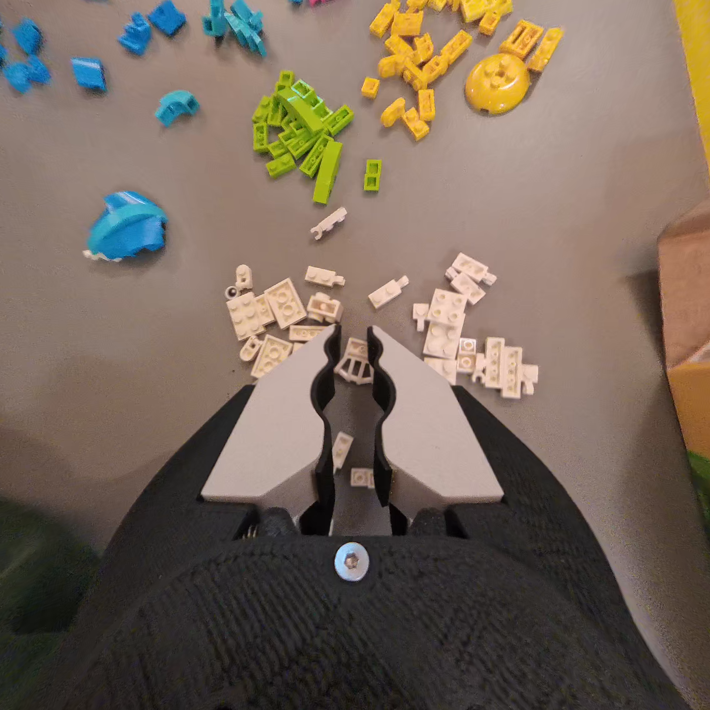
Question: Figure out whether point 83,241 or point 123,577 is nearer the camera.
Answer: Point 123,577.

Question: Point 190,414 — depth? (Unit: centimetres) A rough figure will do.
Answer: Approx. 17 centimeters.

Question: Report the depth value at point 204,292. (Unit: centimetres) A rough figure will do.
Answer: Approx. 18 centimeters.

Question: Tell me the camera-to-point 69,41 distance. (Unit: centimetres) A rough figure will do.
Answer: Approx. 21 centimeters.

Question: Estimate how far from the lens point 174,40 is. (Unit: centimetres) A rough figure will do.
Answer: Approx. 20 centimeters.

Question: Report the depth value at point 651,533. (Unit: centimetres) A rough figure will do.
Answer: Approx. 13 centimeters.

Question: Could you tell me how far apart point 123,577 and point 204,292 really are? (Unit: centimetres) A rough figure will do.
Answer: Approx. 15 centimeters.

